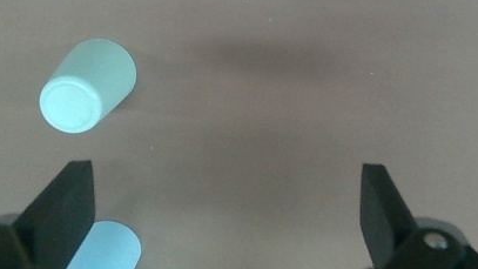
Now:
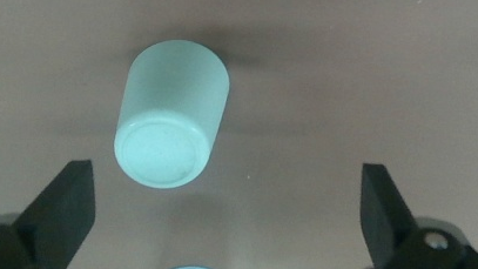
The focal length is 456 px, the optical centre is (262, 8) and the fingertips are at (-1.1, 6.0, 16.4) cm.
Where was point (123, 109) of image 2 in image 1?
[51, 77]
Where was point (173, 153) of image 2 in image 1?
[77, 106]
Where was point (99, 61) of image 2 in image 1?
[46, 50]
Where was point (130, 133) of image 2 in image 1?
[50, 90]
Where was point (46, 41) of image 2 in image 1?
[10, 34]
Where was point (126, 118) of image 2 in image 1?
[49, 81]
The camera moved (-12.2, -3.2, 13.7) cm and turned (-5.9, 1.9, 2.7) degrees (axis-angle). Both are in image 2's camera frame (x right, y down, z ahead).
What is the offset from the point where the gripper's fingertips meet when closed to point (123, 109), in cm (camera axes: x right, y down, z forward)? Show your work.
Match in image 1: (51, 77)
Lens distortion: small
Corrected for the turn = (51, 77) rotated by (5.9, -1.9, -2.7) degrees = (37, 40)
Shift in x = 37 - 123 = -86 px
Pixels from centre = 37 - 262 = -225 px
Depth = (focal length · move right - pixels from centre · move ahead) / shift = (456 · (-12.2) - (-225) · 13.7) / (-86) = (-5563.2 - (-3082.5)) / (-86) = -2480.7 / (-86) = 28.8 cm
Right of the camera = (x - centre x) · depth / focal length = (123 - 262) · 28.8 / 456 = -8.8 cm
Down from the camera = (y - centre y) · depth / focal length = (109 - 8) · 28.8 / 456 = 6.4 cm
From the fingertips = (right, down, depth) - fingertips = (-8.8, 6.4, 28.8) - (-1.1, 6.0, 16.4) = (-7.7, 0.4, 12.4) cm
Would the fingertips close on that exact spot? no
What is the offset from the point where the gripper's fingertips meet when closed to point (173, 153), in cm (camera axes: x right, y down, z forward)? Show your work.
Match in image 1: (77, 106)
Lens distortion: small
Corrected for the turn = (77, 106) rotated by (5.9, -1.9, -2.7) degrees = (66, 68)
Shift in x = 66 - 173 = -107 px
Pixels from centre = 66 - 262 = -196 px
Depth = (focal length · move right - pixels from centre · move ahead) / shift = (456 · (-12.2) - (-196) · 13.7) / (-107) = (-5563.2 - (-2685.2)) / (-107) = -2878 / (-107) = 26.9 cm
Right of the camera = (x - centre x) · depth / focal length = (173 - 262) · 26.9 / 456 = -5.3 cm
Down from the camera = (y - centre y) · depth / focal length = (153 - 8) · 26.9 / 456 = 8.6 cm
From the fingertips = (right, down, depth) - fingertips = (-5.3, 8.6, 26.9) - (-1.1, 6.0, 16.4) = (-4.2, 2.6, 10.5) cm
Would the fingertips close on that exact spot? no
